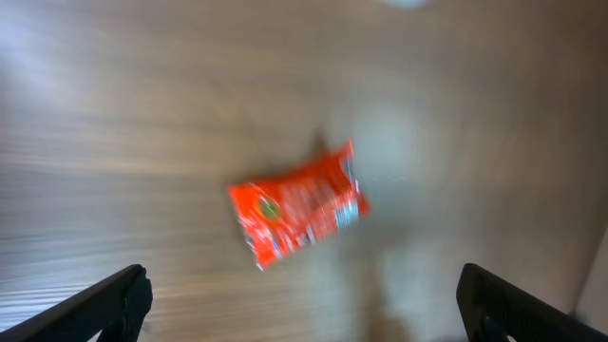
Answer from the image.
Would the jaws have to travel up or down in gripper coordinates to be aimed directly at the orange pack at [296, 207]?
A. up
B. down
B. down
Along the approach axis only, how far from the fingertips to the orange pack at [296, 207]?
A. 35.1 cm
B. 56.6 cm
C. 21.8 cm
C. 21.8 cm
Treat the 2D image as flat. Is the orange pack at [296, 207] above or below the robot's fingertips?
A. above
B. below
A. above
